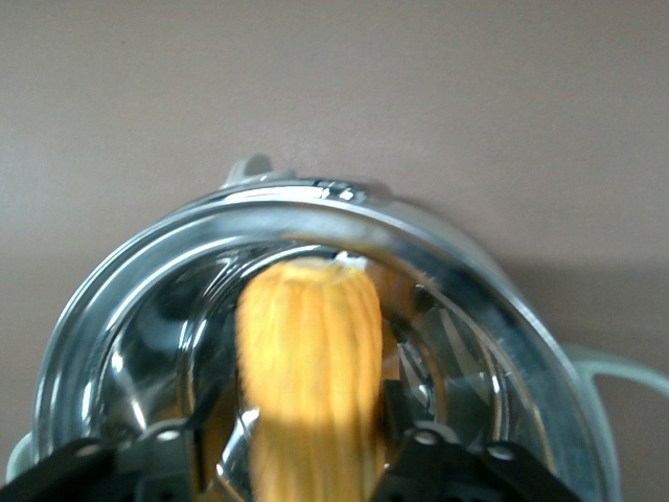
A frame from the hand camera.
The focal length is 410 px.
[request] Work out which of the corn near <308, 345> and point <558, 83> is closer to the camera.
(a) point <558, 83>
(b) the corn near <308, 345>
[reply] b
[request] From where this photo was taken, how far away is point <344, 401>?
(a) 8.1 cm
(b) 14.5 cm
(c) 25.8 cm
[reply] b
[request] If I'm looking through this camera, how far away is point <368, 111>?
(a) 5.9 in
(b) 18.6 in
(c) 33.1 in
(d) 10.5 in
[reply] d
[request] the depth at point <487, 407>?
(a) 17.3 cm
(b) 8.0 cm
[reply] a
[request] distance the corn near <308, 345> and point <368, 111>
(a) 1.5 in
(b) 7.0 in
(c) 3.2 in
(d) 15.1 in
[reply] b
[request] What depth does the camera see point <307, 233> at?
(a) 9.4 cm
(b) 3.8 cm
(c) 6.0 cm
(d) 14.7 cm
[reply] d
